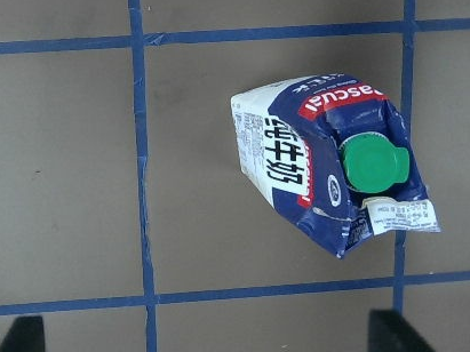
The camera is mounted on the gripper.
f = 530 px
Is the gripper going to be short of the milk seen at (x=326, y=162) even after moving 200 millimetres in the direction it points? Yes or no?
no

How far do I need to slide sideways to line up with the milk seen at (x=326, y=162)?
0.079 metres to the right, more or less.

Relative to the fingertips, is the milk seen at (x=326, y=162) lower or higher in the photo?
In the photo, the milk seen at (x=326, y=162) appears higher than the fingertips.

